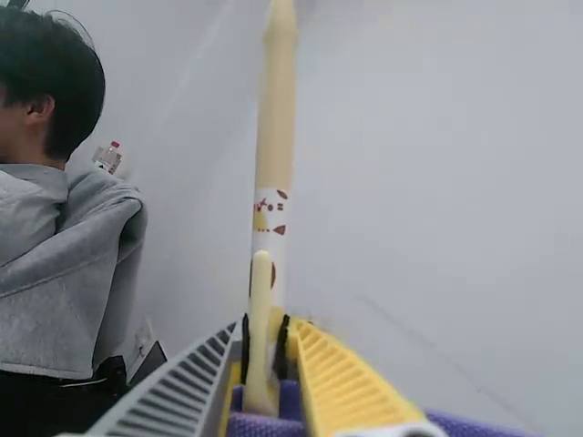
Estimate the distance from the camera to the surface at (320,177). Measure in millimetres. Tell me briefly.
Its depth is about 1025 mm.
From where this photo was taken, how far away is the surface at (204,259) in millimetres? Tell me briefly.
1241 mm or so.
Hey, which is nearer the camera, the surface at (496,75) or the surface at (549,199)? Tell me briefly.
The surface at (549,199), by the look of it.
